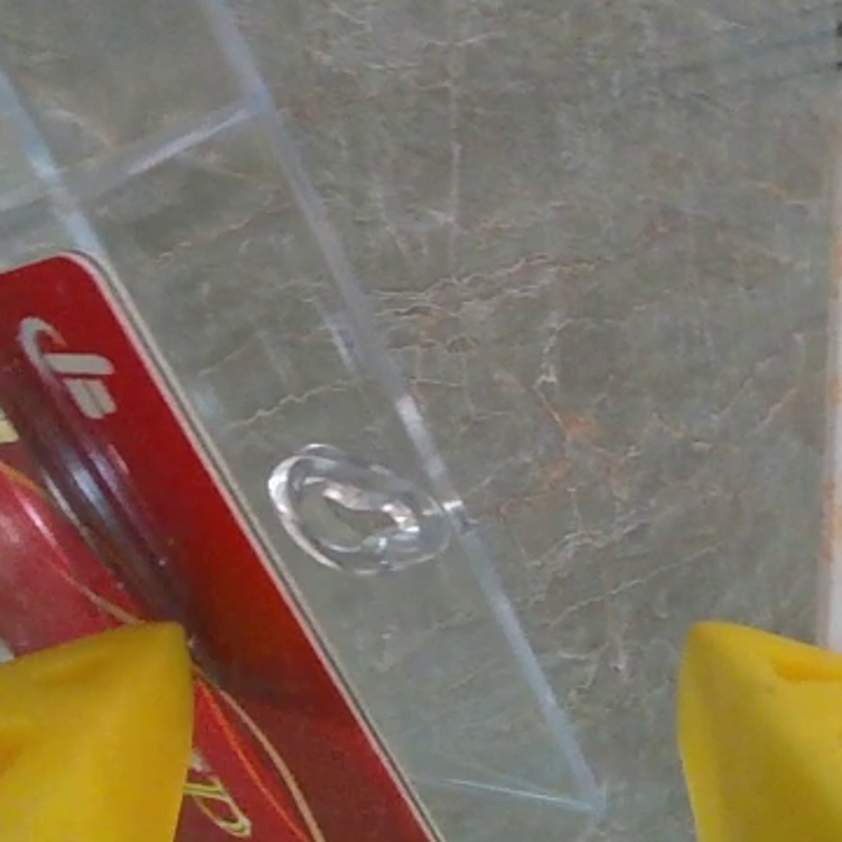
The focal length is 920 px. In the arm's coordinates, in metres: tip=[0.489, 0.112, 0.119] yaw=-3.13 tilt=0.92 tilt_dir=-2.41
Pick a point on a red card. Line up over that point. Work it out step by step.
Red card: at (76, 543)
Spot straight below the gripper: (47, 555)
Offset right in the picture: about -0.026 m (measured in the arm's xy plane; from this camera angle, the point appears right of the landing spot)
Offset up in the picture: about 0.012 m
Picture right, in the arm's axes = (cos(yaw), sin(yaw)) = (cos(-3.13), sin(-3.13)) = (-1.000, -0.012)
Picture up, in the arm's axes = (-sin(yaw), cos(yaw)) = (0.012, -1.000)
Move = offset right * picture right + offset up * picture up = -0.026 * (-1.000, -0.012) + 0.012 * (0.012, -1.000) = (0.026, -0.012) m
New position = tip + move = (0.489, 0.112) + (0.026, -0.012) = (0.515, 0.100) m
Distance to move = sqrt(0.026^2 + (-0.012)^2) = 0.029 m
Lined up to begin with (within 0.02 m)? 0.029 >= 0.02, so no
